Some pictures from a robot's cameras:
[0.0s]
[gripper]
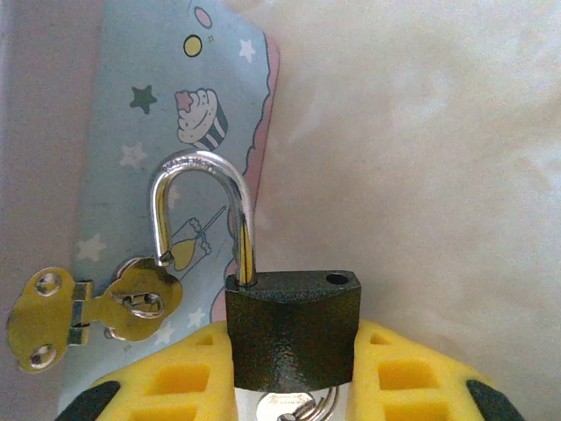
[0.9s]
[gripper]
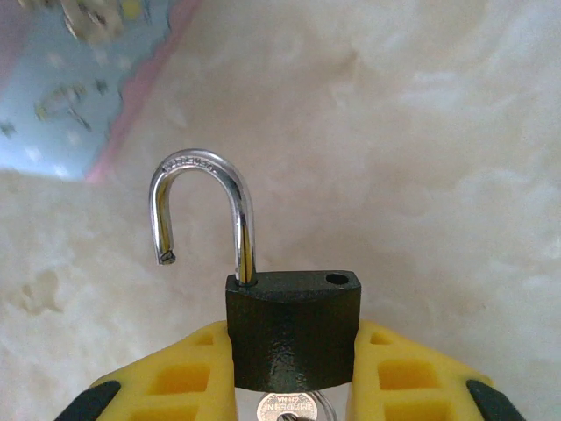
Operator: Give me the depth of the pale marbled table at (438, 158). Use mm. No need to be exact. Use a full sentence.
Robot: From the lens, the pale marbled table at (438, 158) is about 114 millimeters away.
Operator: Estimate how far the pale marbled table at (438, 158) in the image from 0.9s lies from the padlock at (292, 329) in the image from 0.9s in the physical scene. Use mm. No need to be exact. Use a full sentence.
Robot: As the crow flies, the padlock at (292, 329) in the image from 0.9s to the pale marbled table at (438, 158) in the image from 0.9s is 76 millimeters.
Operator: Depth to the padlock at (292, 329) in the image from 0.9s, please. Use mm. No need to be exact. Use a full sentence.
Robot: The depth of the padlock at (292, 329) in the image from 0.9s is 79 millimeters.
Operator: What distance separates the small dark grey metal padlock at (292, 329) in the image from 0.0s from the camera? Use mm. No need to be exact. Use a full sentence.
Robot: The estimated depth of the small dark grey metal padlock at (292, 329) in the image from 0.0s from the camera is 79 millimeters.
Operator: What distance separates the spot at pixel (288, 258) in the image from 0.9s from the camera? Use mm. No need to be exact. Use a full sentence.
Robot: As far as I can tell, the spot at pixel (288, 258) in the image from 0.9s is 137 millimeters from the camera.
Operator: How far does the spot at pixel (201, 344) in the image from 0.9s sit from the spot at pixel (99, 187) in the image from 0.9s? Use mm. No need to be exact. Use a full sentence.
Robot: Measured point to point, the spot at pixel (99, 187) in the image from 0.9s and the spot at pixel (201, 344) in the image from 0.9s are 147 millimeters apart.
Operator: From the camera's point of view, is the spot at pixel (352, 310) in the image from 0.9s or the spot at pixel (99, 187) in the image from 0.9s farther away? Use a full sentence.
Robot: Between the spot at pixel (99, 187) in the image from 0.9s and the spot at pixel (352, 310) in the image from 0.9s, the one lying at greater depth is the spot at pixel (99, 187) in the image from 0.9s.
